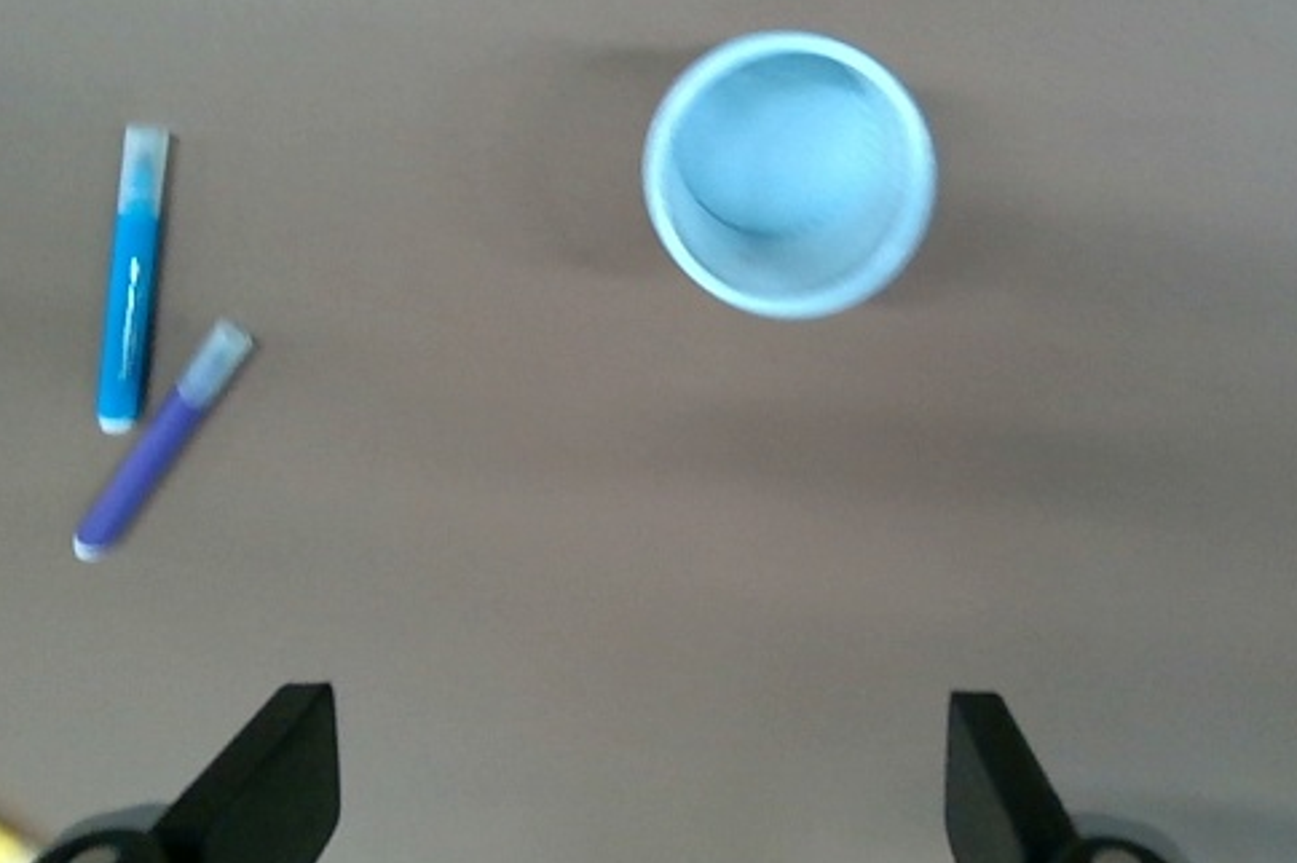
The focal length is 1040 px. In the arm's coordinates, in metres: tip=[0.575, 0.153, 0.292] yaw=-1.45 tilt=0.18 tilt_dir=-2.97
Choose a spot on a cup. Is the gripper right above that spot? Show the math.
Cup: pixel (789, 156)
Where the gripper would land: (683, 279)
Gap right in the image ≈ 0.045 m
Gap up in the image ≈ 0.053 m
Image right, in the arm's axes = (cos(yaw), sin(yaw)) = (cos(-1.45), sin(-1.45)) = (0.121, -0.993)
Image up, in the arm's axes = (-sin(yaw), cos(yaw)) = (0.993, 0.121)
Move = gap right * image right + gap up * image up = 0.045 * (0.121, -0.993) + 0.053 * (0.993, 0.121) = (0.058, -0.038) m
New position = tip + move = (0.575, 0.153) + (0.058, -0.038) = (0.633, 0.115) m
Length of the move = sqrt(0.058^2 + (-0.038)^2) = 0.069 m
Lined up (within 0.02 m)? 0.069 >= 0.02, so no
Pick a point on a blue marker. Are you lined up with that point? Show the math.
Blue marker: pixel (121, 373)
Where the gripper would land: (683, 279)
Gap right in the image ≈ -0.240 m
Gap up in the image ≈ -0.035 m
Image right, in the arm's axes = (cos(yaw), sin(yaw)) = (cos(-1.45), sin(-1.45)) = (0.121, -0.993)
Image up, in the arm's axes = (-sin(yaw), cos(yaw)) = (0.993, 0.121)
Move = gap right * image right + gap up * image up = -0.240 * (0.121, -0.993) + (-0.035) * (0.993, 0.121) = (-0.064, 0.234) m
New position = tip + move = (0.575, 0.153) + (-0.064, 0.234) = (0.511, 0.387) m
Length of the move = sqrt((-0.064)^2 + 0.234^2) = 0.243 m
Lined up (within 0.02 m)? 0.243 >= 0.02, so no
